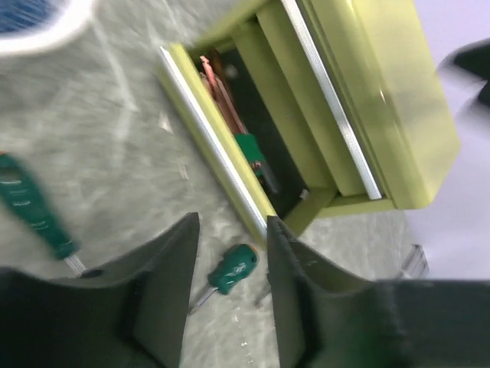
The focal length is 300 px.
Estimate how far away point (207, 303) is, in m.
0.318
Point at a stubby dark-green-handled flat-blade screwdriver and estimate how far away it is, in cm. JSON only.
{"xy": [239, 262], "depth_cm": 32.1}
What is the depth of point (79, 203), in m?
0.249
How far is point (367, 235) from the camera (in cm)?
59.7
